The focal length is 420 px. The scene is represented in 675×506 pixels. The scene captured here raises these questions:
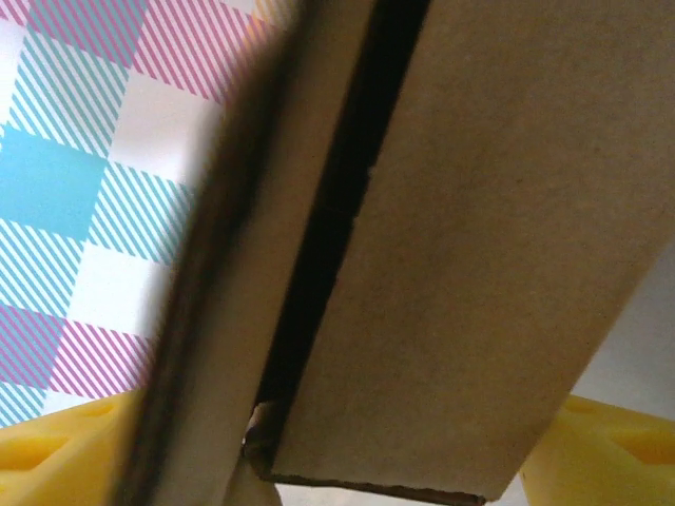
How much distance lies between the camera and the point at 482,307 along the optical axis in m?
0.06

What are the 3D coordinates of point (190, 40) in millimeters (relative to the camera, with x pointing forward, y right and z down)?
(388, -133, -202)

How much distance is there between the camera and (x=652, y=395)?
122 mm

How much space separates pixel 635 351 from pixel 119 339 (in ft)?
1.52

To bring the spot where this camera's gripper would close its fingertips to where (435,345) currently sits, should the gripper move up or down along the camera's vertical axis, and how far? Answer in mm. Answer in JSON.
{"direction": "up", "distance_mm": 21}

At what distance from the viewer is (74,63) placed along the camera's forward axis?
0.38 metres

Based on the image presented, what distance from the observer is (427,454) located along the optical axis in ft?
0.24

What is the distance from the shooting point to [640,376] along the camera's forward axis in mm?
126

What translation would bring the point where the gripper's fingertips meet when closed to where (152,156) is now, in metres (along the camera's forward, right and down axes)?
(0.315, -0.178, -0.132)

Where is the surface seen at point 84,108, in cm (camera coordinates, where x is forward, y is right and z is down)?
(38.6, -23.2, -13.8)

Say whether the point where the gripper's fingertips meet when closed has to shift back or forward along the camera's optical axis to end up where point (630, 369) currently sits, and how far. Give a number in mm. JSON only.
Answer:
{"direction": "forward", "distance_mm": 37}

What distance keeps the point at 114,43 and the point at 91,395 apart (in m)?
0.37

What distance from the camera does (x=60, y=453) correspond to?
6.6 cm

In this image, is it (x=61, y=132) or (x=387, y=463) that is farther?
(x=61, y=132)

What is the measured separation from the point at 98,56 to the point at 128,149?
0.278ft

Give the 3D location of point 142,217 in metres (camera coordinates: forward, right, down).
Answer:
(0.422, -0.193, -0.038)

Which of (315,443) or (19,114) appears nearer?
(315,443)

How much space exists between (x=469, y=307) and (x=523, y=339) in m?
0.01

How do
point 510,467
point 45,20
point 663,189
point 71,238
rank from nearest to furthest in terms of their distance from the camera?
point 663,189, point 510,467, point 45,20, point 71,238

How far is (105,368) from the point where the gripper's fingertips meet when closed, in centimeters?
45.0

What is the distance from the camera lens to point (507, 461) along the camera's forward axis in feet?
0.24

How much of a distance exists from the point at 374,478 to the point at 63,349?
476mm

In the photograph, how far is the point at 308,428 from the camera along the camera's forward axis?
0.07 m

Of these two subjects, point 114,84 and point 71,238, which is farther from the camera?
point 71,238

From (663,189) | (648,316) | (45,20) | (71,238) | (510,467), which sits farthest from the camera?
(71,238)

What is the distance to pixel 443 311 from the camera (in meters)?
0.06

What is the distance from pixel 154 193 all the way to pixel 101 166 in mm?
54
